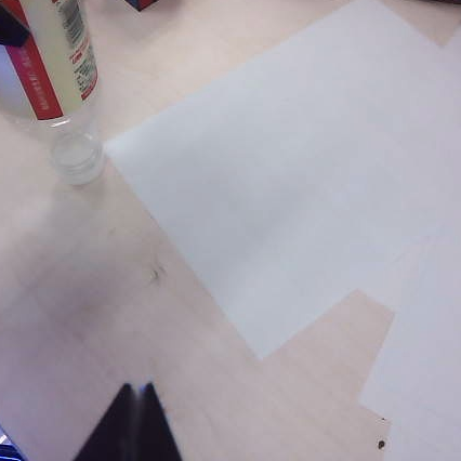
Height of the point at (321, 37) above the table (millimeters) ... 0
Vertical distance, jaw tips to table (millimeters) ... 230
